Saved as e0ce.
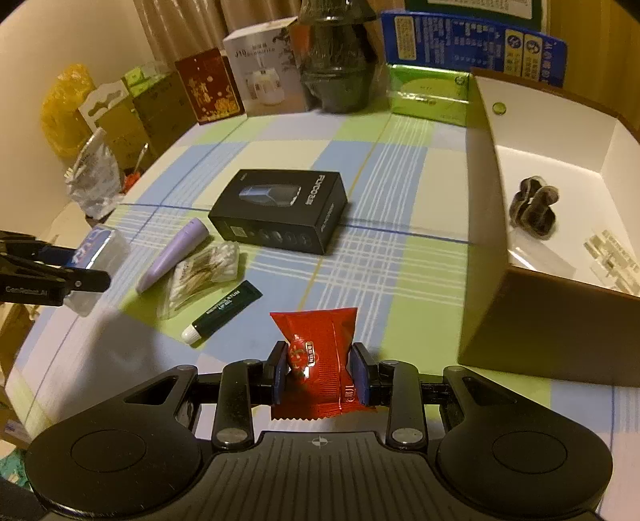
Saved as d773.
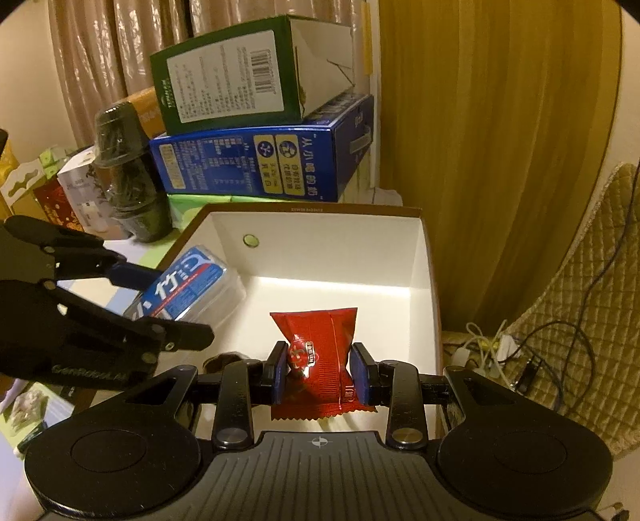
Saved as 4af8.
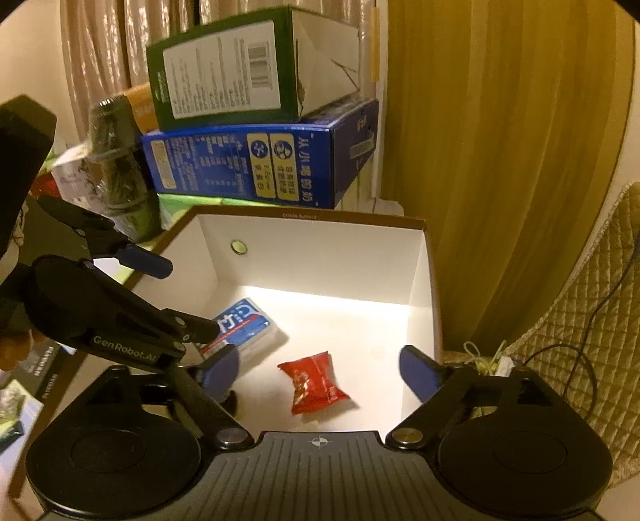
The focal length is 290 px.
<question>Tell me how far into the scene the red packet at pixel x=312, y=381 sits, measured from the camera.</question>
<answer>About 247 millimetres.</answer>
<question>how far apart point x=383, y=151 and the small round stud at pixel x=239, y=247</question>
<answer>About 298 millimetres.</answer>
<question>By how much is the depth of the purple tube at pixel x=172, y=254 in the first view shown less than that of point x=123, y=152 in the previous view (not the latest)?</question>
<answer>48 millimetres.</answer>
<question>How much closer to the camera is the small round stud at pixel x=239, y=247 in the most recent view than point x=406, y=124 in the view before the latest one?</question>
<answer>120 millimetres.</answer>
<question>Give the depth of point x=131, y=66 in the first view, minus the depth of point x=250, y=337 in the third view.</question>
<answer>999 millimetres.</answer>
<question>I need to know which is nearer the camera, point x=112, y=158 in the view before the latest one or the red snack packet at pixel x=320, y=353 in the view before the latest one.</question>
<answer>The red snack packet at pixel x=320, y=353 in the view before the latest one.</answer>
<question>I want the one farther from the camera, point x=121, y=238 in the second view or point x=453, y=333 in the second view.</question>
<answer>Point x=453, y=333 in the second view.</answer>
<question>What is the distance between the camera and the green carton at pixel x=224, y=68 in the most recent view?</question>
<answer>About 245 millimetres.</answer>
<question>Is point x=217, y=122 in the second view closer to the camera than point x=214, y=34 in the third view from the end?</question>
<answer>Yes.</answer>
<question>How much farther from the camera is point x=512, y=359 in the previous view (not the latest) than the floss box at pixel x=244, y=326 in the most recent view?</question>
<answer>278 millimetres.</answer>
